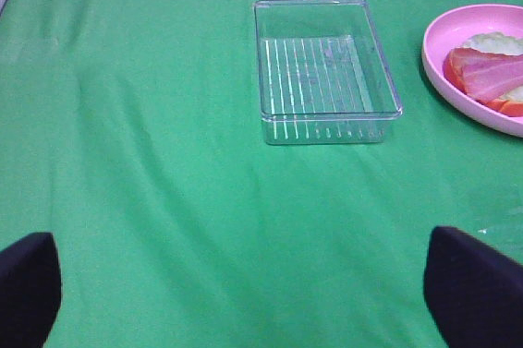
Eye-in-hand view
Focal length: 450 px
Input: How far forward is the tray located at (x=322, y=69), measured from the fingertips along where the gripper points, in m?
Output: About 0.428 m
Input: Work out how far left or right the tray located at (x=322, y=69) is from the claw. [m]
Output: Right by 0.101 m
